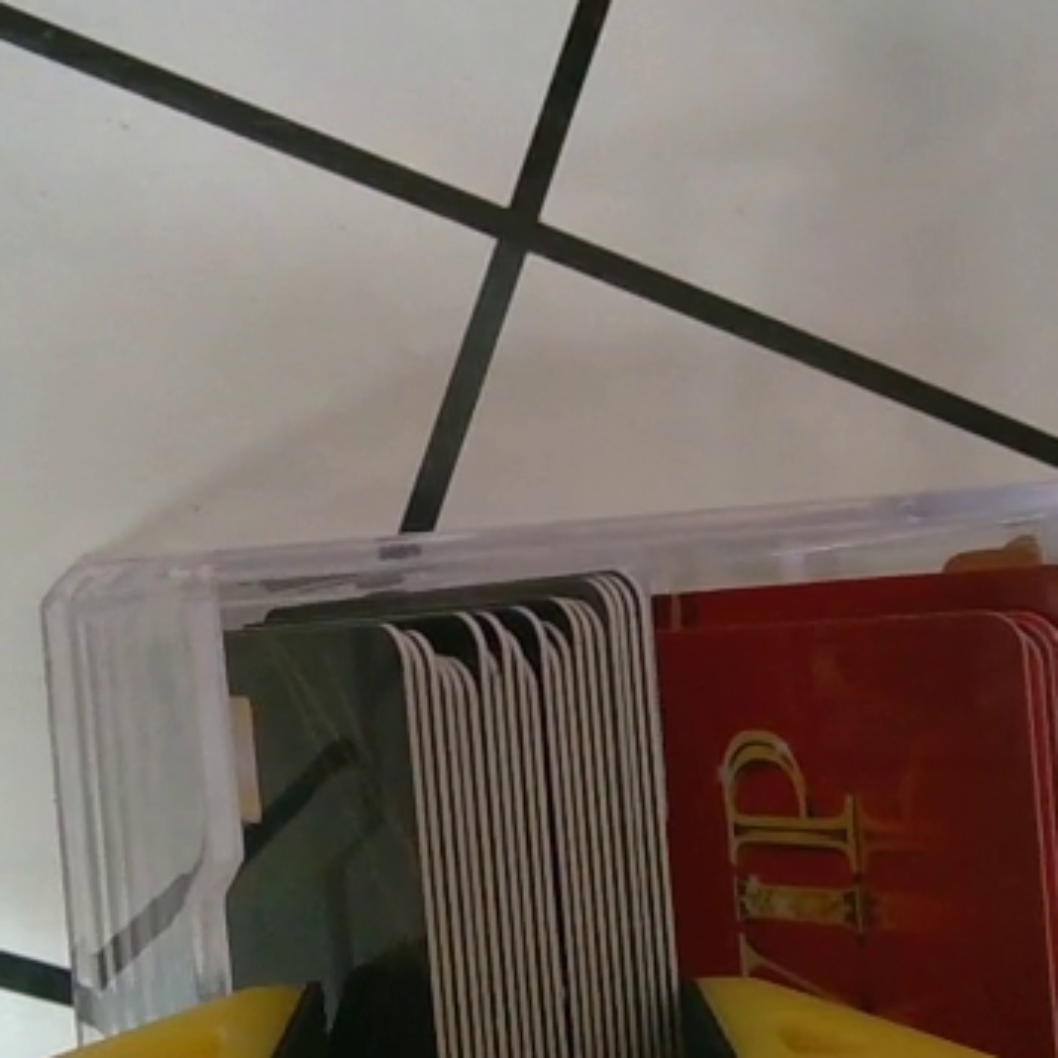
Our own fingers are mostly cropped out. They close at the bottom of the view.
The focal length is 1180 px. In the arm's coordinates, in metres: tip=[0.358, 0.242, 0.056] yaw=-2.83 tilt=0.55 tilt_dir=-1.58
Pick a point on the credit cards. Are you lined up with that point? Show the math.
Credit cards: at (521, 780)
Where the gripper would land: (500, 1046)
Offset right in the image ≈ 0.000 m
Offset up in the image ≈ 0.022 m
Image right, in the arm's axes = (cos(yaw), sin(yaw)) = (cos(-2.83), sin(-2.83)) = (-0.952, -0.307)
Image up, in the arm's axes = (-sin(yaw), cos(yaw)) = (0.307, -0.952)
Move = offset right * image right + offset up * image up = 0.000 * (-0.952, -0.307) + 0.022 * (0.307, -0.952) = (0.007, -0.021) m
Target = tip + move = (0.358, 0.242) + (0.007, -0.021) = (0.365, 0.221) m
Length of the move = sqrt(0.007^2 + (-0.021)^2) = 0.022 m
Lined up (within 0.02 m)? 0.022 >= 0.02, so no
